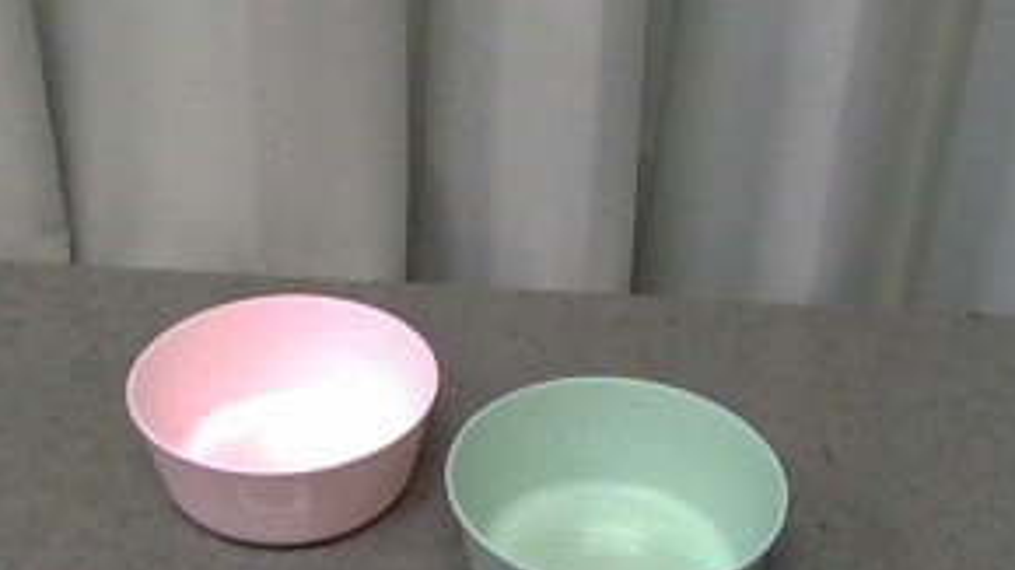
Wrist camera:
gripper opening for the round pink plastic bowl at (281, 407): 4.4 inches.
